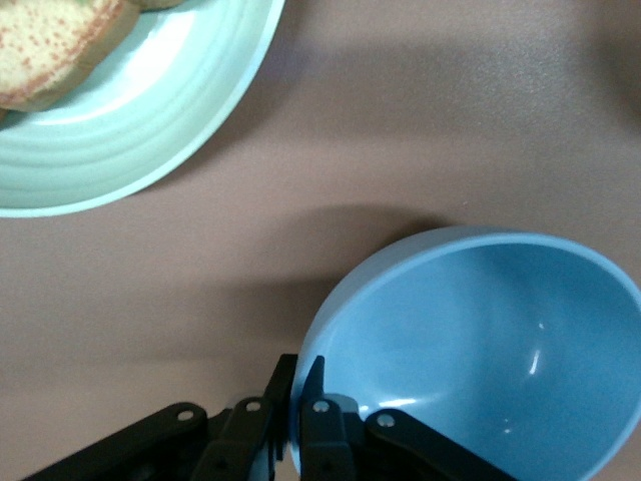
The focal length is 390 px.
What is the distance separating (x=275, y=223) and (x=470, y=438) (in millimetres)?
132

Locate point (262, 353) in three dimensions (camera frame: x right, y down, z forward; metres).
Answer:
(-0.030, 0.054, 0.193)

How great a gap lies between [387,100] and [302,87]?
0.033m

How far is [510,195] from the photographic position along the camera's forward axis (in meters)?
0.169

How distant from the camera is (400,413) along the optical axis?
0.112 m

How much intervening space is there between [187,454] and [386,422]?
0.182 feet

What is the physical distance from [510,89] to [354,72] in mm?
63

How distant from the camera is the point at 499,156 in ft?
0.534

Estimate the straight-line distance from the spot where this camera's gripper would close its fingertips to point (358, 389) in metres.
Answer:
0.031

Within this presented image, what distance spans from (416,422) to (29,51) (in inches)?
6.37

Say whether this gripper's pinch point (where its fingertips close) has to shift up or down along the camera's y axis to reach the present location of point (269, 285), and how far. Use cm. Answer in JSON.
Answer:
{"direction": "up", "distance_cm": 4.4}

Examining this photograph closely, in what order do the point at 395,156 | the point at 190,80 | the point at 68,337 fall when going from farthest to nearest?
1. the point at 68,337
2. the point at 395,156
3. the point at 190,80

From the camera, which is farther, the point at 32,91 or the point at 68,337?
the point at 68,337

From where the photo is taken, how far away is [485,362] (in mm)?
181

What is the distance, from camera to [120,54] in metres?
0.138

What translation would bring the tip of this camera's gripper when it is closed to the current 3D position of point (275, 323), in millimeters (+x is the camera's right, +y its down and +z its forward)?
(-13, -25, 23)

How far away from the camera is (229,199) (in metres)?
0.165

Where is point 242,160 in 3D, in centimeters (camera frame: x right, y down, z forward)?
(-3.3, -3.4, 15.9)

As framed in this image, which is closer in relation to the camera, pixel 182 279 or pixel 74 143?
pixel 74 143

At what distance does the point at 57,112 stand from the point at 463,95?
0.511 feet

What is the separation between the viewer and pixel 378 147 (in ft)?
0.523

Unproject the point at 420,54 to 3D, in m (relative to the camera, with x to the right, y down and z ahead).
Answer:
(0.037, -0.073, 0.148)

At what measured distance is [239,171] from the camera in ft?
0.528

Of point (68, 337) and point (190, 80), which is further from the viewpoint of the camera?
point (68, 337)

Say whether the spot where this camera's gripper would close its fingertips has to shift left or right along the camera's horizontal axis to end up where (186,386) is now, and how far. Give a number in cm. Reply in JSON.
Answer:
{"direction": "left", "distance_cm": 6.0}

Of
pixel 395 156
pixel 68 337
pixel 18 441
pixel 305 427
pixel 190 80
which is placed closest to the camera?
pixel 305 427

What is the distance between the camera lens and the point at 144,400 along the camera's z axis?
0.658 ft
